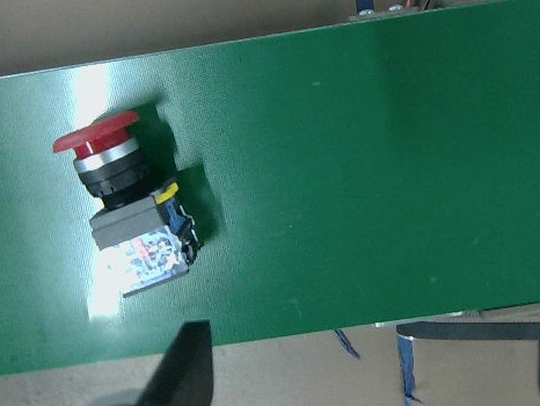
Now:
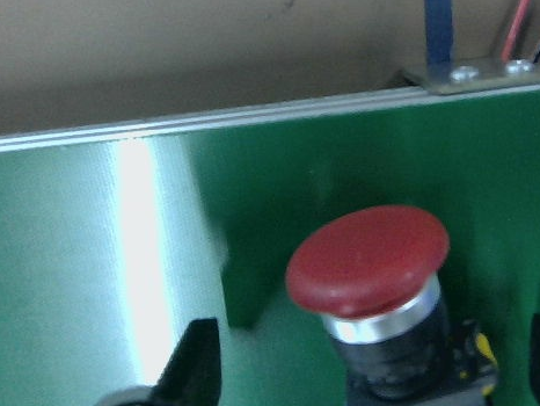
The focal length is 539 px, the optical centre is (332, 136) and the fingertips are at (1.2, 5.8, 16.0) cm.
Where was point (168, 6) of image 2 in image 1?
out of view
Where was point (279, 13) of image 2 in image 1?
out of view
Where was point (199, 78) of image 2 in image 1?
[216, 38]
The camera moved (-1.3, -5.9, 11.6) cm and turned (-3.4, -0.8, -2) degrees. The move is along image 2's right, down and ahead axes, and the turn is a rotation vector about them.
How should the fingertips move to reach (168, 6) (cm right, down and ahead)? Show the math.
Same point in image 1: out of view, so can't triangulate
Estimated depth ≈ 20.2 cm
Right of the camera = (x - centre x) · depth / focal length = (168 - 332) · 20.2 / 539 = -6.1 cm
Down from the camera = (y - centre y) · depth / focal length = (6 - 136) · 20.2 / 539 = -4.9 cm
Offset = (right, down, depth) - fingertips = (-6.1, -4.9, 20.2) - (1.2, 5.8, 16.0) = (-7.3, -10.7, 4.2) cm
Between the fingers? no
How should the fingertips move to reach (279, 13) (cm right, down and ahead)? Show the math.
Same point in image 1: out of view, so can't triangulate
Estimated depth ≈ 20.3 cm
Right of the camera = (x - centre x) · depth / focal length = (279 - 332) · 20.3 / 539 = -2.0 cm
Down from the camera = (y - centre y) · depth / focal length = (13 - 136) · 20.3 / 539 = -4.6 cm
Offset = (right, down, depth) - fingertips = (-2.0, -4.6, 20.3) - (1.2, 5.8, 16.0) = (-3.2, -10.4, 4.3) cm
Between the fingers? no
